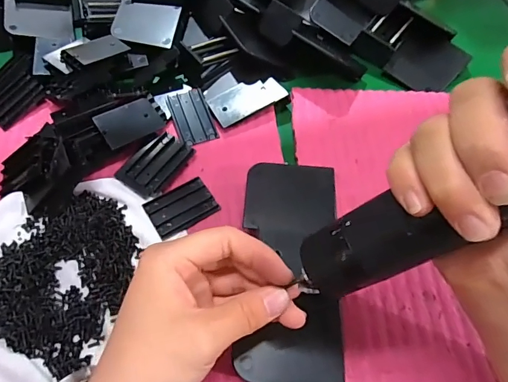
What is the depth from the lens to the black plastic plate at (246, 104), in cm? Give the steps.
Opposite edges: (211, 111), (274, 79)
True size parallel to the image plane ≈ 6.7 cm
Size in the image = √((274 − 211)² + (111 − 79)²) = 71 px
Focal length ≈ 410 px
Depth = focal length × true size ÷ size in the image = 410 × 6.7 ÷ 71 = 38.7 cm
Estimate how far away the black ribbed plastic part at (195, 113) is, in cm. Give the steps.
Opposite edges: (182, 92), (201, 143)
True size parallel to the image plane ≈ 5.0 cm
Size in the image = √((201 − 182)² + (143 − 92)²) = 54 px
Depth = focal length × true size ÷ size in the image = 410 × 5.0 ÷ 54 = 38.0 cm
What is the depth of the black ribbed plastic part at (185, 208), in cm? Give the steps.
Opposite edges: (151, 223), (211, 193)
True size parallel to the image plane ≈ 5.4 cm
Size in the image = √((211 − 151)² + (223 − 193)²) = 67 px
Depth = focal length × true size ÷ size in the image = 410 × 5.4 ÷ 67 = 33.0 cm
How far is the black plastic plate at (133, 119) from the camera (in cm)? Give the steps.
Opposite edges: (101, 134), (161, 110)
True size parallel to the image plane ≈ 5.8 cm
Size in the image = √((161 − 101)² + (134 − 110)²) = 65 px
Depth = focal length × true size ÷ size in the image = 410 × 5.8 ÷ 65 = 36.6 cm
